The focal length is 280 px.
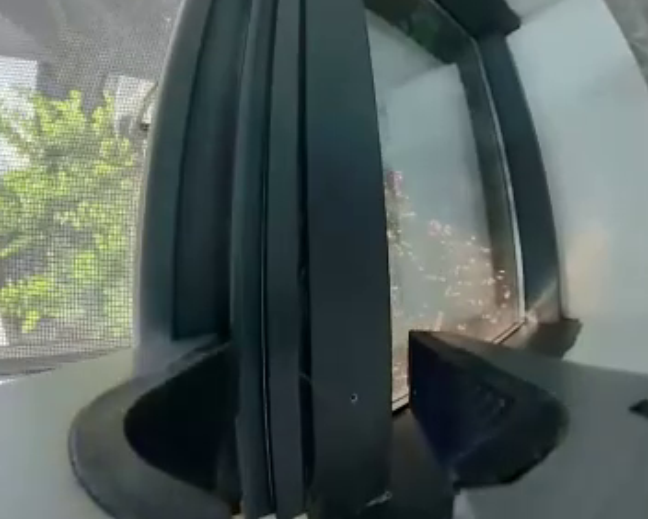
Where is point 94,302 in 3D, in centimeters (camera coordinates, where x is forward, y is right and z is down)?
(33.3, -31.7, 7.4)

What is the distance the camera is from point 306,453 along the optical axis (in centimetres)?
12.3

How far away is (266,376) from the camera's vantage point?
0.368 ft

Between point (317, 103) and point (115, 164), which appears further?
point (115, 164)

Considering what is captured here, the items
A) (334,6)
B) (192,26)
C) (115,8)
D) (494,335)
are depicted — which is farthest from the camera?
(494,335)

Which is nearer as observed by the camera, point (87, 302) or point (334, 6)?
point (334, 6)

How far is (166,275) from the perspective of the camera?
0.321 feet

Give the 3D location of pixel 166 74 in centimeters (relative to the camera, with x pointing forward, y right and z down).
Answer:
(8.9, -6.6, -7.3)

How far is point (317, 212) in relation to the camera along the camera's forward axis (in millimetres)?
120

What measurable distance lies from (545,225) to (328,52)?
0.642 m

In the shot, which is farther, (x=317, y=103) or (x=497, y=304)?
(x=497, y=304)

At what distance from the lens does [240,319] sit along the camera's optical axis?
107 mm

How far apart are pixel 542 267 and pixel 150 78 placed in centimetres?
86.5

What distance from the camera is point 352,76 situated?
12.7 centimetres

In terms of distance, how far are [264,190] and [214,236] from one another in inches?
1.04

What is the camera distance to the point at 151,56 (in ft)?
1.159

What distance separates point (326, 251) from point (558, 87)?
0.764 m

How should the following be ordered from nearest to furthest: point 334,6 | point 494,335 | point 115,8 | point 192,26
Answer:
point 192,26, point 334,6, point 115,8, point 494,335

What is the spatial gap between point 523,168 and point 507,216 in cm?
12.2

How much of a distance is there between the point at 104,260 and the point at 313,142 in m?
0.387

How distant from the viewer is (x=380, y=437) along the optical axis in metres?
0.152

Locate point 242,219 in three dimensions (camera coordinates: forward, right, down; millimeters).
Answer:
(105, -32, -15)

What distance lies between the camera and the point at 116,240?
35.7 centimetres
